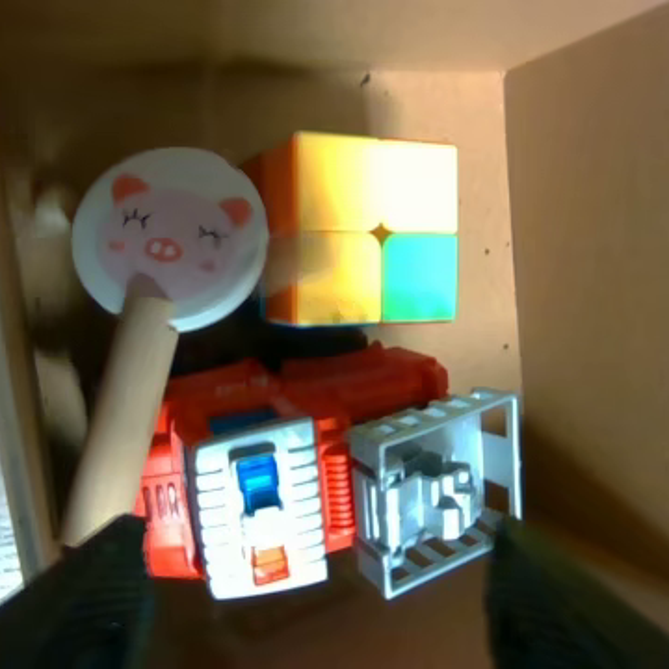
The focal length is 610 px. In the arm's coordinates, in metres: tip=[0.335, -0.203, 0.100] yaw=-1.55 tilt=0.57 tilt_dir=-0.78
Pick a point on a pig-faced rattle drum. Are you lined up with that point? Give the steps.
Pig-faced rattle drum: at (168, 229)
Going straight down, the gripper lands at: (237, 488)
Error right in the picture ≈ -0.009 m
Error up in the picture ≈ 0.055 m
Picture right, in the arm's axes = (cos(yaw), sin(yaw)) = (cos(-1.55), sin(-1.55)) = (0.021, -1.000)
Picture up, in the arm's axes = (-sin(yaw), cos(yaw)) = (1.000, 0.021)
Move = error right × picture right + error up × picture up = -0.009 × (0.021, -1.000) + 0.055 × (1.000, 0.021) = (0.055, 0.010) m
New position = tip + move = (0.335, -0.203) + (0.055, 0.010) = (0.390, -0.193) m
Length of the move = √(0.055² + 0.010²) = 0.056 m
Lined up (within 0.02 m)? 0.056 ≥ 0.02, so no
